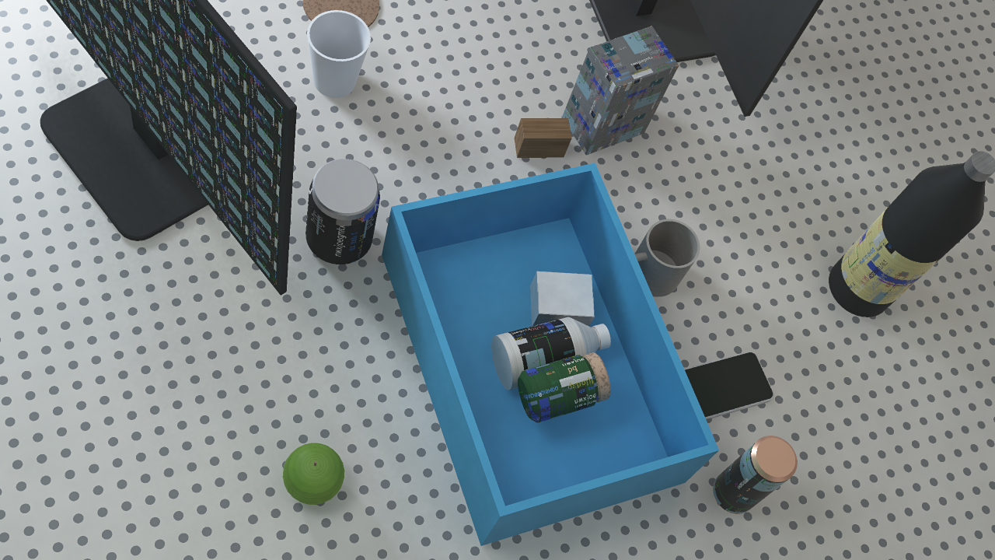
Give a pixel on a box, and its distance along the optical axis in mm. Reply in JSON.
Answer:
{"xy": [561, 297], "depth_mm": 1470}

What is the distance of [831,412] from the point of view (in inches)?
59.70

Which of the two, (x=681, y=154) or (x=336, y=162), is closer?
(x=336, y=162)

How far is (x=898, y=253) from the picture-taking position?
4.765 ft

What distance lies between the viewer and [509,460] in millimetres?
1410

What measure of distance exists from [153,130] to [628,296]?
0.589 metres

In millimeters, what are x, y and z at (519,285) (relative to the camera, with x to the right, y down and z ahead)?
(28, 6, 1515)

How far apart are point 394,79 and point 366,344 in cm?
38.9

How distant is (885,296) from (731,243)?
0.205 meters

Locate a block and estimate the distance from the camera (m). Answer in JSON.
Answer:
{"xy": [542, 138], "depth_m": 1.567}

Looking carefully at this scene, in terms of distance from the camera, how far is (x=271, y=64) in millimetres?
1600

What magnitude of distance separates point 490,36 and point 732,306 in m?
0.501

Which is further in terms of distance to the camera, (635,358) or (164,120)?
(635,358)

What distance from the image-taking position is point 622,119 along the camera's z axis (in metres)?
1.580

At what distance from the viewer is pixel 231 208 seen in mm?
1323

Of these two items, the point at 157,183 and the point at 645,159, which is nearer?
the point at 157,183

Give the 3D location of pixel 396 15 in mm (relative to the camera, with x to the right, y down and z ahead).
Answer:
(-139, -364, 1673)

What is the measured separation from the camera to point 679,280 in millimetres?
1517

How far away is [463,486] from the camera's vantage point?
4.509ft
